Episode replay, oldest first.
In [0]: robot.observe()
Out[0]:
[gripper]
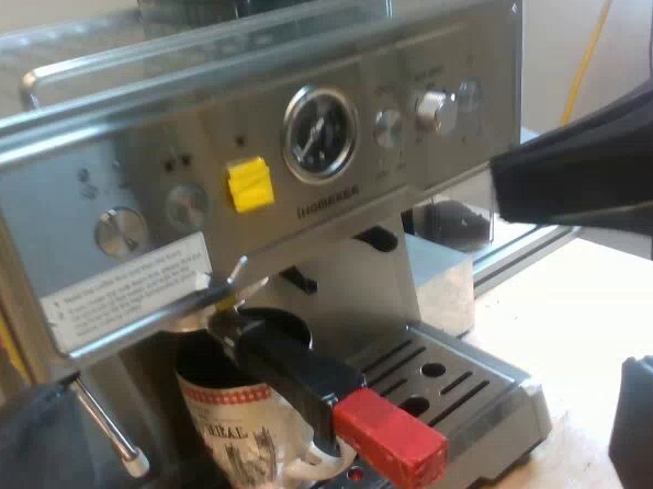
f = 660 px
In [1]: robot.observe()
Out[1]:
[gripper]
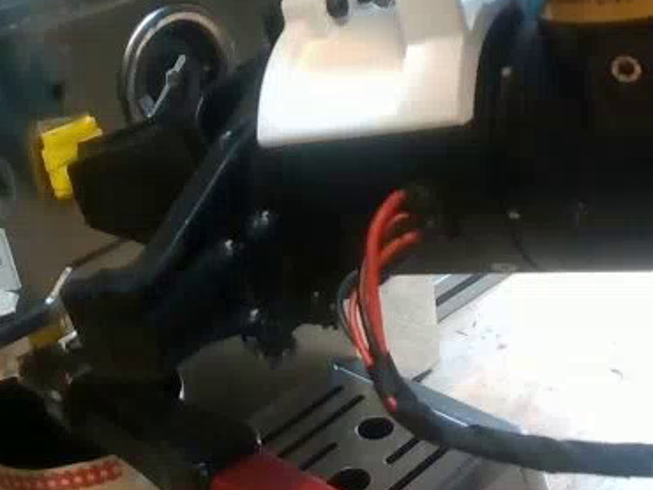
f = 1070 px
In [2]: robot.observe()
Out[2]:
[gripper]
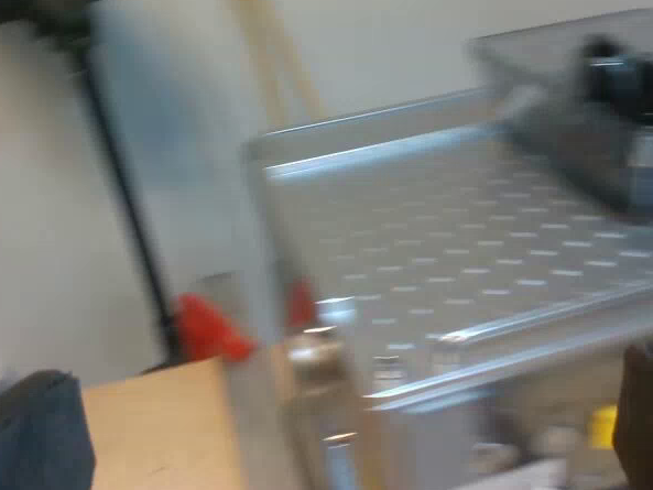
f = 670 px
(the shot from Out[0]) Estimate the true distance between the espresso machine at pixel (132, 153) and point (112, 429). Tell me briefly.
Estimated: 215 millimeters.
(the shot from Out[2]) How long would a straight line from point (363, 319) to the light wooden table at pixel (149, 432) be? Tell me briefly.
Estimated: 459 millimeters.
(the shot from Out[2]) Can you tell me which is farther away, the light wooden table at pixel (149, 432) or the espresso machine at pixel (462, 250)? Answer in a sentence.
The light wooden table is more distant.
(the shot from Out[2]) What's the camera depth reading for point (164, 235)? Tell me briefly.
About 1086 millimeters.
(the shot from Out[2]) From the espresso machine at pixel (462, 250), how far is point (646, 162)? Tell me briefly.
Roughly 112 millimeters.
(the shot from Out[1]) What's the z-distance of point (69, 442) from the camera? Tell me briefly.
Around 403 millimeters.
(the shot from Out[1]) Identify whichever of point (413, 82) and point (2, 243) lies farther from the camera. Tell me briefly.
Point (2, 243).
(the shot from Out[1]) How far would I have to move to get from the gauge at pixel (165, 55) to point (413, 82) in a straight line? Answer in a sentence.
I get 133 millimeters.
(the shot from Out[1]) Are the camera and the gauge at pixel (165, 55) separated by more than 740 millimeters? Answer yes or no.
No
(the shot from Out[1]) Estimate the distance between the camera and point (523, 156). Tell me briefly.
Around 218 millimeters.
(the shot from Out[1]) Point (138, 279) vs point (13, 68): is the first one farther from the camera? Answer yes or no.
No
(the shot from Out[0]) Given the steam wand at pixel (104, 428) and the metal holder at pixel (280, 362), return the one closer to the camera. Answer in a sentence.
The metal holder is closest.
